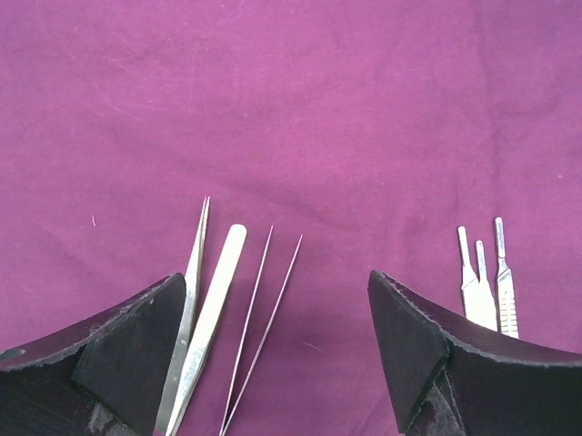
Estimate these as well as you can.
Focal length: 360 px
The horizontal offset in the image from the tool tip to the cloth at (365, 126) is 1.9 inches right.
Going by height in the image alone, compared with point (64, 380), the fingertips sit higher.
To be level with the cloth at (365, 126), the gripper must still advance 3.7 inches.
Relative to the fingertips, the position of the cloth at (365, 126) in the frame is higher.
